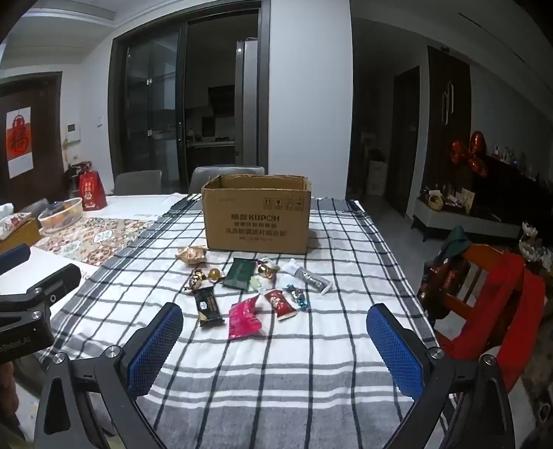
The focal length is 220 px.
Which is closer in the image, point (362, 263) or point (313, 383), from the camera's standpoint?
point (313, 383)

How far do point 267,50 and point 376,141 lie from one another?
108.96 inches

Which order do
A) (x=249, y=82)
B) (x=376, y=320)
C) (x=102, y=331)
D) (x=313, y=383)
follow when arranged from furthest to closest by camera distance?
(x=249, y=82)
(x=102, y=331)
(x=313, y=383)
(x=376, y=320)

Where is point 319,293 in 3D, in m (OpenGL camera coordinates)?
(0.079, -0.126, -0.393)

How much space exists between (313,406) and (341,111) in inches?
64.80

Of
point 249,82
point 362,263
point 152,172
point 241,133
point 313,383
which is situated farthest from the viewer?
point 241,133

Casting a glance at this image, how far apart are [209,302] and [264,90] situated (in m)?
1.527

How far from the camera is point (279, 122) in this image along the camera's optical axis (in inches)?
59.12

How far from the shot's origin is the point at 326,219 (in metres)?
0.713

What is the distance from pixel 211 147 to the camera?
3527 millimetres

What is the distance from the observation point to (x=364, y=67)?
9.583 ft

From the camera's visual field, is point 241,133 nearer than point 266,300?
No

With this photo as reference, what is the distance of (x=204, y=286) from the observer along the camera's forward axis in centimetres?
40.5

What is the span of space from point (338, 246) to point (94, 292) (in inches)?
23.24

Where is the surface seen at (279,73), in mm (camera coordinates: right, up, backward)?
(24, 1080, -1345)

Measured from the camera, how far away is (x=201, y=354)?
26.4 cm

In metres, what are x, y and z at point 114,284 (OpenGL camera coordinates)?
(-0.350, -0.123, -0.380)

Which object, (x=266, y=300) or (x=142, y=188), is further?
(x=142, y=188)

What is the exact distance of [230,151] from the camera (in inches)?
138.48

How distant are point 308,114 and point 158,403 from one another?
1663 millimetres

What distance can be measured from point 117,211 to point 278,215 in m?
0.771

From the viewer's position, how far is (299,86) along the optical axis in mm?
1371

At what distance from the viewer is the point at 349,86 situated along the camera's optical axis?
1330mm
